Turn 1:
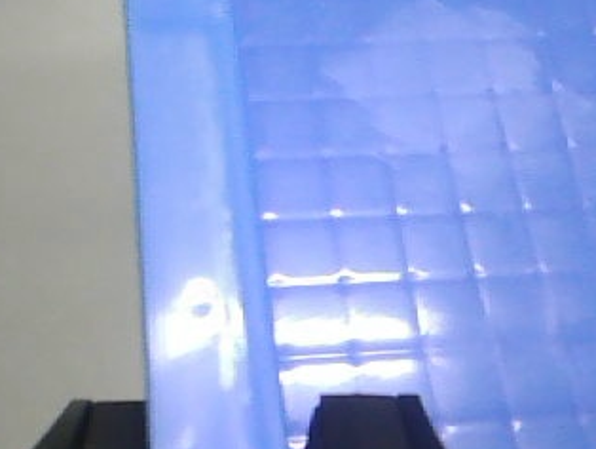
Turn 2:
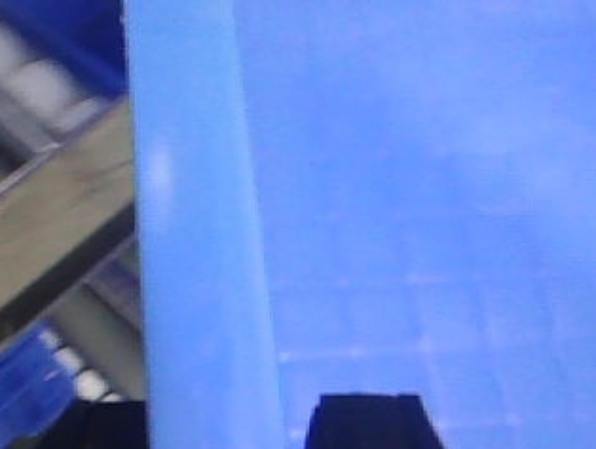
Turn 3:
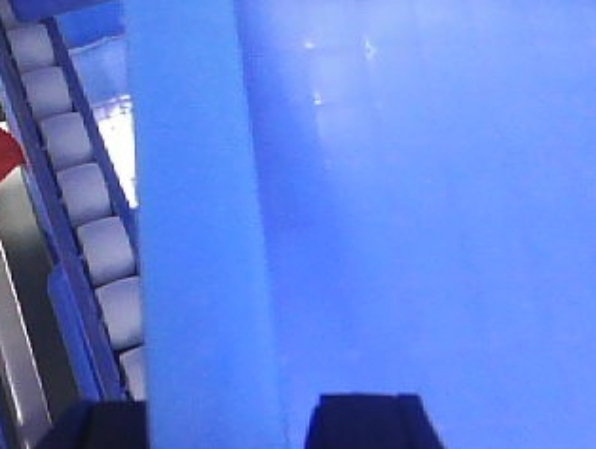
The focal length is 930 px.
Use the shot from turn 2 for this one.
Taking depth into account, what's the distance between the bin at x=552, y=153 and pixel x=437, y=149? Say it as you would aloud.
thirty-six millimetres
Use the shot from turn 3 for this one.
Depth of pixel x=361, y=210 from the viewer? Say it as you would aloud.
two hundred ninety-two millimetres
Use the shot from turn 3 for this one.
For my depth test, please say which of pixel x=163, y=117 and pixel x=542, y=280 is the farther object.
pixel x=542, y=280
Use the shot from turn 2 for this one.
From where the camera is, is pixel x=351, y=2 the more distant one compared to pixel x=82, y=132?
no
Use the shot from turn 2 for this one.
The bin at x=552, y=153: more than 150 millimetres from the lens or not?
yes
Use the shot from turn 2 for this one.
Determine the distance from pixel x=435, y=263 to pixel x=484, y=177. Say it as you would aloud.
thirty-three millimetres
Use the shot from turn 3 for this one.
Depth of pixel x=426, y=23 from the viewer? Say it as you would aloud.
three hundred eighteen millimetres
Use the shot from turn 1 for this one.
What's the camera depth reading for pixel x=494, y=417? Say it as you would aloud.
two hundred eighty-three millimetres
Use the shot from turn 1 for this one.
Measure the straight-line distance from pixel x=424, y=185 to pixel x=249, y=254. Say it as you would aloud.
one hundred thirty-three millimetres
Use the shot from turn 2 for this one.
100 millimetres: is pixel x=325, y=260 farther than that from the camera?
yes
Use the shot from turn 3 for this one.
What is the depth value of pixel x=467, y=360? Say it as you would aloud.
two hundred seventy-seven millimetres
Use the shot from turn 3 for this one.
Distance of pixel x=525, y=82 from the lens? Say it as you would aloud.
three hundred sixteen millimetres
